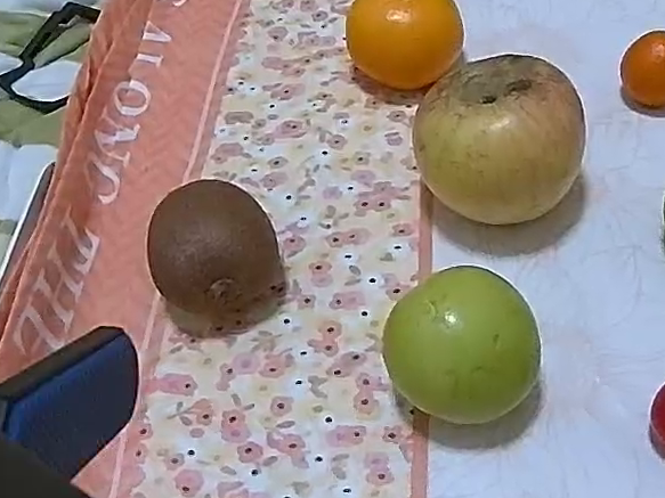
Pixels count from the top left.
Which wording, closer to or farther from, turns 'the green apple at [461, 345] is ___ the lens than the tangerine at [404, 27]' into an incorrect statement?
Farther from.
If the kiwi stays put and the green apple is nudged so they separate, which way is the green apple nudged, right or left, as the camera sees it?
Right.
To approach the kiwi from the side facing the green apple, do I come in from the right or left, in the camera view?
Right.
